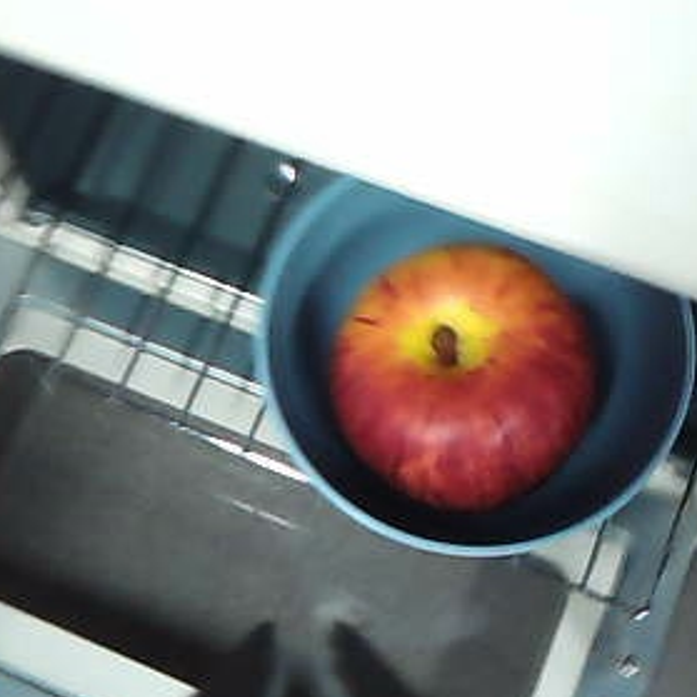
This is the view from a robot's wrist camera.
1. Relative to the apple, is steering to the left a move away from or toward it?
away from
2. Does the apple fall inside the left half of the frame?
no
